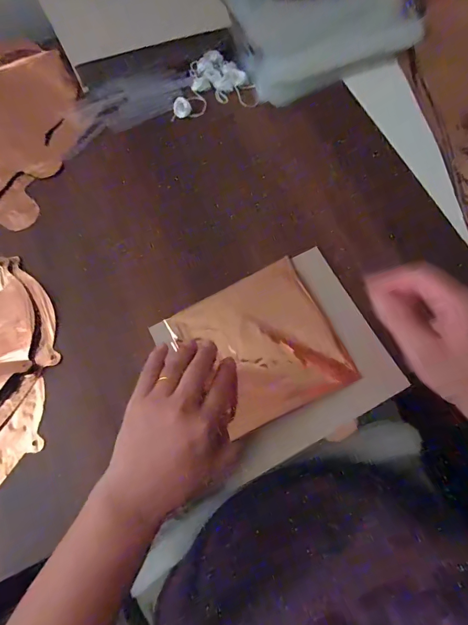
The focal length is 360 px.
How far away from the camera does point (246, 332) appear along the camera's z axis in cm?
35.5

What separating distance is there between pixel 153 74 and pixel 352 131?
0.255 metres

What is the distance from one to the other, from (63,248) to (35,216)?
55 millimetres

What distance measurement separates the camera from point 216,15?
44.9 centimetres

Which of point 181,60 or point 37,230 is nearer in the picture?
point 37,230

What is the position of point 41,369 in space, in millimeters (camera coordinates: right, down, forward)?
(-178, 52, 333)

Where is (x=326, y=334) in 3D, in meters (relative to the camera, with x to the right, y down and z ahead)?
(0.090, 0.022, 0.350)

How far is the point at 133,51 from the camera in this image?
44.4 centimetres

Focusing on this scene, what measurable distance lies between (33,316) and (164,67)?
340 mm

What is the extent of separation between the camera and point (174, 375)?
0.984ft

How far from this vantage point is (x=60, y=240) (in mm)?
378

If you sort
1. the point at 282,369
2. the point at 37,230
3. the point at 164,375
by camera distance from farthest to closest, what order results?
the point at 37,230, the point at 282,369, the point at 164,375

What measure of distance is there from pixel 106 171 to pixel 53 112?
0.102 meters

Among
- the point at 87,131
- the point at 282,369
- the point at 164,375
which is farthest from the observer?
the point at 87,131

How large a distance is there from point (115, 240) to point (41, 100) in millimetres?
208

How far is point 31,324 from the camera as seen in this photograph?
1.140 ft

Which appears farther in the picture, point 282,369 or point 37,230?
point 37,230

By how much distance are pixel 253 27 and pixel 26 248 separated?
377mm

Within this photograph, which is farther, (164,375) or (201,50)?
(201,50)

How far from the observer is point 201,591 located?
24.2cm

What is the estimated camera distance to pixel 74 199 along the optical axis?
15.60 inches

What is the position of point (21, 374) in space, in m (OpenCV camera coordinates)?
(-0.193, 0.056, 0.328)

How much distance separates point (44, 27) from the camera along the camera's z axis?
45.1cm
